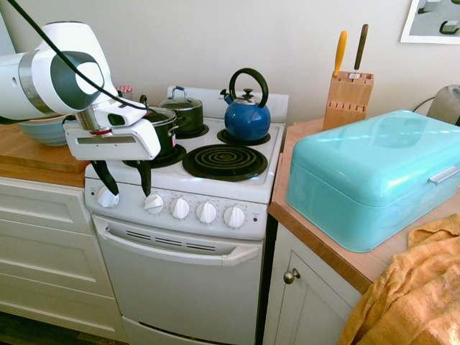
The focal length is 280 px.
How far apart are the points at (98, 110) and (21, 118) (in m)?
0.114
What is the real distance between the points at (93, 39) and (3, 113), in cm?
18.2
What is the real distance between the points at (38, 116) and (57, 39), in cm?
11.8
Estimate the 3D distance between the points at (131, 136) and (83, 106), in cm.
11.9
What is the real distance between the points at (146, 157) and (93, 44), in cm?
21.3
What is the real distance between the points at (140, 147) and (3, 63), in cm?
23.3
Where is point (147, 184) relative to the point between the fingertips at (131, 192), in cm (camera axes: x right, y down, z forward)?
4.4, -1.9, -2.9
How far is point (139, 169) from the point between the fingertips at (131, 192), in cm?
8.3
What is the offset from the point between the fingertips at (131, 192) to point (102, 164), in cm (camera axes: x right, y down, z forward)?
-5.2, -6.1, -3.3
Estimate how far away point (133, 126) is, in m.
0.517
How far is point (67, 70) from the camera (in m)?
0.395
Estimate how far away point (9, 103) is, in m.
0.405
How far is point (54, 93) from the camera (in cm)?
39.5
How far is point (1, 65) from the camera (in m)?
0.396
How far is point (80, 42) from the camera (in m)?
0.452
